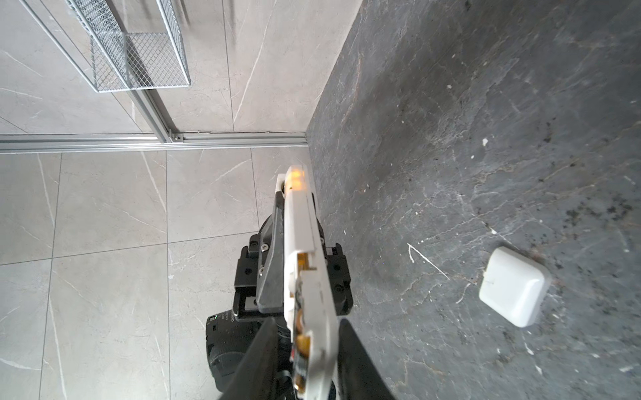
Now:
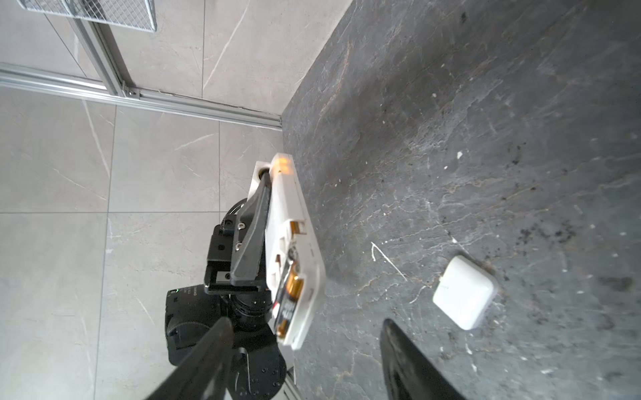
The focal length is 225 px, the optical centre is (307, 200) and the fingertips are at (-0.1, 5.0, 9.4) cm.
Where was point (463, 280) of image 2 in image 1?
[509, 273]
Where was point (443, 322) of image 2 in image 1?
[495, 321]
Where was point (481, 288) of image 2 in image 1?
[530, 280]
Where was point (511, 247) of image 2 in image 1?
[558, 231]
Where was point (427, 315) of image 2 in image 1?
[477, 314]
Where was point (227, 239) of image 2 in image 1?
[253, 262]
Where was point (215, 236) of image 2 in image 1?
[242, 259]
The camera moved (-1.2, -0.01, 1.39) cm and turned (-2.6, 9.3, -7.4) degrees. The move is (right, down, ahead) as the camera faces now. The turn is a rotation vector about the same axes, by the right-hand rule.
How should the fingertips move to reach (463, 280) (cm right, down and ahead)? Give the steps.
Match in image 1: (509, 273)
Lens distortion: small
Without the rotation = (509, 273) rotated by (2.6, -9.3, 7.4) degrees = (440, 274)
Shift in x = 440 - 463 = -23 px
Pixels from centre = 440 - 307 = 133 px
Depth = (focal length * move right - pixels from centre * move ahead) / shift = (225 * (-1.2) - 133 * 1.39) / (-23) = (-270 - 184.87) / (-23) = -454.87 / (-23) = 19.8 cm
Right of the camera: about 13.9 cm
Down from the camera: about 6.6 cm
Offset = (right, down, depth) - fingertips = (13.9, 6.6, 19.8) - (-0.1, 5.0, 9.4) = (14.0, 1.6, 10.4) cm
Is that point where the fingertips would close? no
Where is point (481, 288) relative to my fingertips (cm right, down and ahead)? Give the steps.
Match in image 1: (530, 280)
Lens distortion: small
Without the rotation = (530, 280) rotated by (2.6, -9.3, 7.4) degrees = (455, 281)
Shift in x = 455 - 481 = -26 px
Pixels from centre = 455 - 307 = 148 px
Depth = (focal length * move right - pixels from centre * move ahead) / shift = (225 * (-1.2) - 148 * 1.39) / (-26) = (-270 - 205.72) / (-26) = -475.72 / (-26) = 18.3 cm
Right of the camera: about 14.3 cm
Down from the camera: about 6.7 cm
Offset = (right, down, depth) - fingertips = (14.3, 6.7, 18.3) - (-0.1, 5.0, 9.4) = (14.4, 1.7, 8.9) cm
Is that point where the fingertips would close? no
